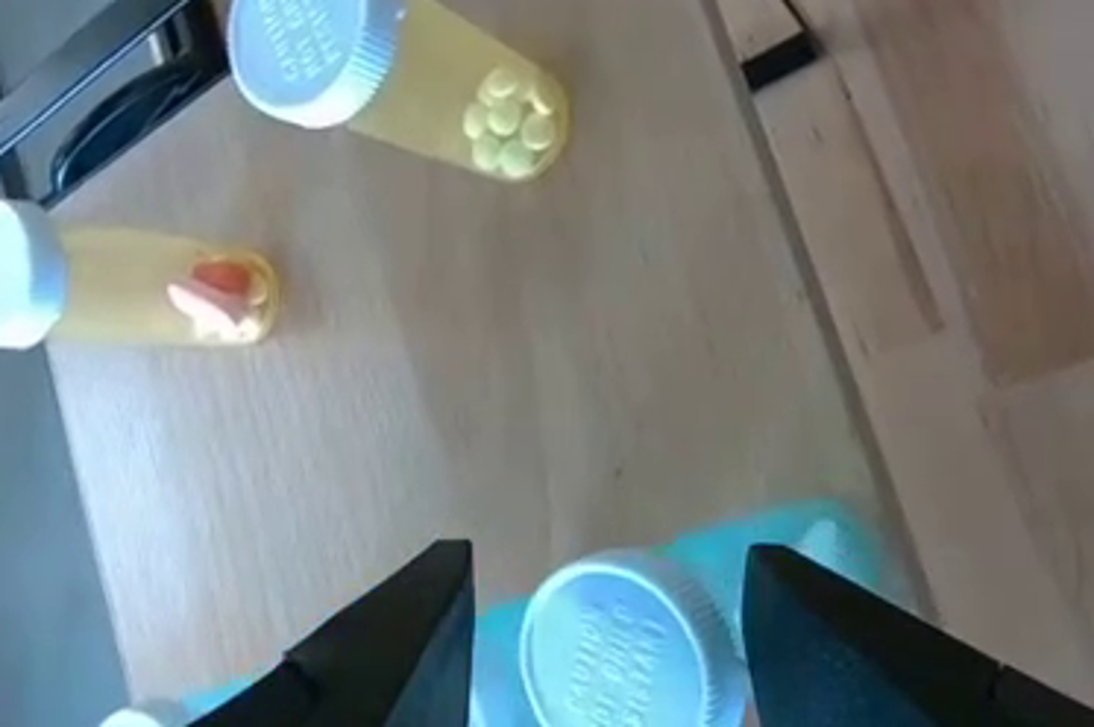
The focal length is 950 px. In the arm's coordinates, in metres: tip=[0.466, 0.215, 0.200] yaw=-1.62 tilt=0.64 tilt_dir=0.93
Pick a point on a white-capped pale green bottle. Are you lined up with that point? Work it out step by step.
White-capped pale green bottle: at (629, 666)
Spot straight below the gripper: (627, 590)
Offset right in the image ≈ 0.004 m
Offset up in the image ≈ -0.007 m
Image right, in the arm's axes = (cos(yaw), sin(yaw)) = (cos(-1.62), sin(-1.62)) = (-0.049, -0.999)
Image up, in the arm's axes = (-sin(yaw), cos(yaw)) = (0.999, -0.049)
Move = offset right * image right + offset up * image up = 0.004 * (-0.049, -0.999) + (-0.007) * (0.999, -0.049) = (-0.007, -0.004) m
Target = tip + move = (0.466, 0.215) + (-0.007, -0.004) = (0.459, 0.211) m
Distance to move = sqrt((-0.007)^2 + (-0.004)^2) = 0.008 m
Lined up (within 0.02 m)? 0.008 < 0.02, so yes
